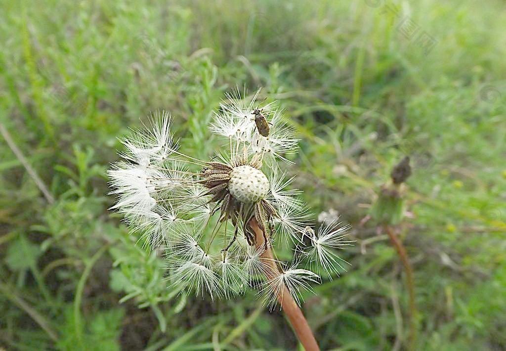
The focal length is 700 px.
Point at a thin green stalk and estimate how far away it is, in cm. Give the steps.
Pixel: (407, 283)
Edges: (389, 226), (413, 348)
Span in the image = √((413 − 389)² + (348 − 226)²) = 124 px
Actual span ≈ 3.3 cm
Depth = focal length × actual span ÷ span in the image = 700 × 3.3 ÷ 124 = 18.6 cm
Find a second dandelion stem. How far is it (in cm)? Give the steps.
Pixel: (286, 296)
Edges: (250, 220), (312, 350)
Span in the image = √((312 − 250)² + (350 − 220)²) = 144 px
Actual span ≈ 2.9 cm
Depth = focal length × actual span ÷ span in the image = 700 × 2.9 ÷ 144 = 14.1 cm
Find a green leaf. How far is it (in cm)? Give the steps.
Pixel: (21, 254)
Edges: (7, 265), (35, 244)
Span in the image = √((35 − 7)² + (265 − 244)²) = 35 px
Actual span ≈ 1.0 cm
Depth = focal length × actual span ÷ span in the image = 700 × 1.0 ÷ 35 = 20.0 cm
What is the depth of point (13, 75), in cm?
22.0
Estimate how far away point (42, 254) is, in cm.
20.8
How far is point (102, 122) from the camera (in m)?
0.22
